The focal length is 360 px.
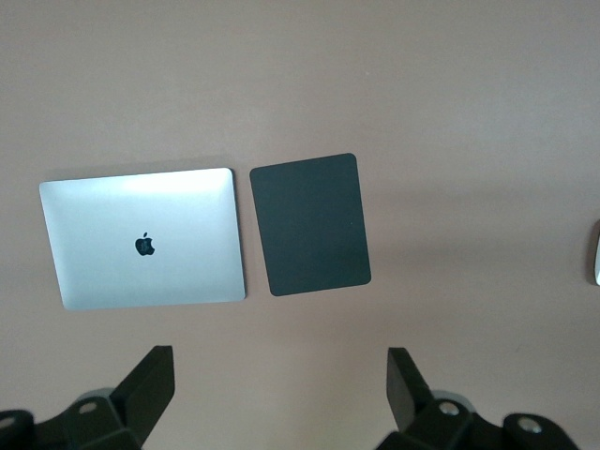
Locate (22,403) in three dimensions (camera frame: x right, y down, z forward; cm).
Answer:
(-49.5, 30.9, 63.9)

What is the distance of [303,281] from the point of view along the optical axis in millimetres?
585

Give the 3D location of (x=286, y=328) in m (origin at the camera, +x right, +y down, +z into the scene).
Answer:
(-0.027, 0.165, 0.602)

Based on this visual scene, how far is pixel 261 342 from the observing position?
1.994 feet

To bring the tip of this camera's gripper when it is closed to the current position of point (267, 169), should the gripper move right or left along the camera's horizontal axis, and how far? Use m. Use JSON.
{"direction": "left", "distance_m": 0.043}

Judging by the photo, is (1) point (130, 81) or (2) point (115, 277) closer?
(1) point (130, 81)

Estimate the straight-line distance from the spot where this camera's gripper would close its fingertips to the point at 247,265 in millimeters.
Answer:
427

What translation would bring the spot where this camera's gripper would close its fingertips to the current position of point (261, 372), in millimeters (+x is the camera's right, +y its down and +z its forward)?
(-61, 183, 454)

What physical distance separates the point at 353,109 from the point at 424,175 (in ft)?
0.481

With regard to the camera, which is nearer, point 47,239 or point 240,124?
point 240,124

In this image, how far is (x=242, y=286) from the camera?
1.920ft

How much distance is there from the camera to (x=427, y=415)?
10.9cm

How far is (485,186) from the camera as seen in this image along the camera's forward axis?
554mm

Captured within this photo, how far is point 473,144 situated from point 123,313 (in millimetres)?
621

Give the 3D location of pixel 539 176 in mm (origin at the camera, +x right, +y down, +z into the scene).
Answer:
(361, -80, 550)

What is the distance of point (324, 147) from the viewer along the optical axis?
548 mm

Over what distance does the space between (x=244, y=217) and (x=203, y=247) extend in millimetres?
81

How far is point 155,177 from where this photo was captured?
0.555 metres

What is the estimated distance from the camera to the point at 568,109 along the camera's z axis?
20.91 inches

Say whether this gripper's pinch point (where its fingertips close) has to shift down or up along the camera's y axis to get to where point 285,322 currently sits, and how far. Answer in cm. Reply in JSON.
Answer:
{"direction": "down", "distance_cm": 9.3}

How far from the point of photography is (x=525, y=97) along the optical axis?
20.84 inches

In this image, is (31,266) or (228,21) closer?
(228,21)

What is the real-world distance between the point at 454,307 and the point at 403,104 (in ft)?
1.091

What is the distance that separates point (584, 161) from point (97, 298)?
2.613ft

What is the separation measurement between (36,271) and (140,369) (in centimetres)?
59.7
